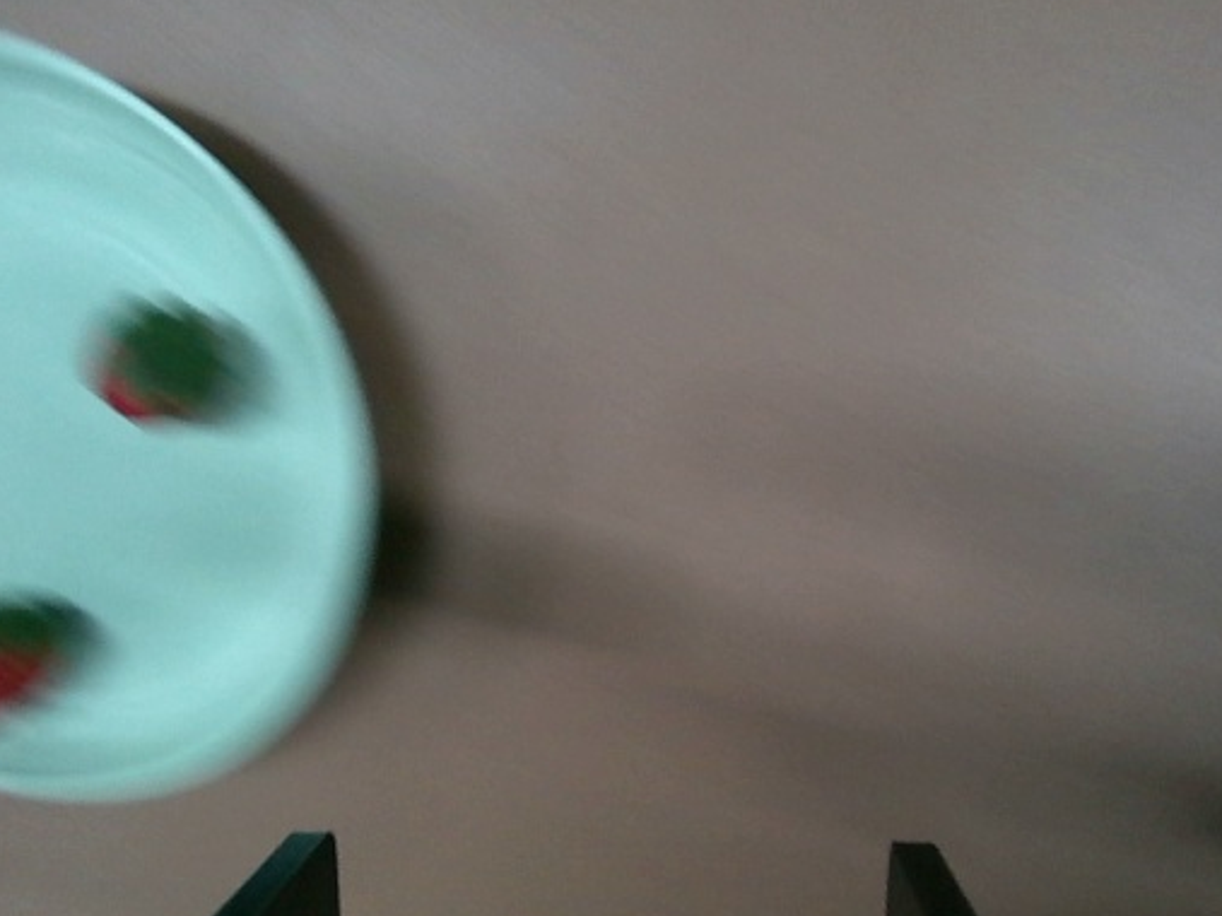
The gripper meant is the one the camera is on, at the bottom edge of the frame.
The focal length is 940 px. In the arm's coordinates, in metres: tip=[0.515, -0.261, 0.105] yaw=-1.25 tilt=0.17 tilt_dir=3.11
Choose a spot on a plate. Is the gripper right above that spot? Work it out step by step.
Plate: at (56, 203)
Spot straight below the gripper: (659, 661)
Offset right in the picture ~ -0.154 m
Offset up in the picture ~ 0.129 m
Picture right, in the arm's axes = (cos(yaw), sin(yaw)) = (cos(-1.25), sin(-1.25)) = (0.315, -0.949)
Picture up, in the arm's axes = (-sin(yaw), cos(yaw)) = (0.949, 0.315)
Move = offset right * picture right + offset up * picture up = -0.154 * (0.315, -0.949) + 0.129 * (0.949, 0.315) = (0.074, 0.187) m
Target = tip + move = (0.515, -0.261) + (0.074, 0.187) = (0.589, -0.074) m
Distance to move = sqrt(0.074**2 + 0.187**2) = 0.201 m
Lined up (within 0.02 m)? 0.201 >= 0.02, so no
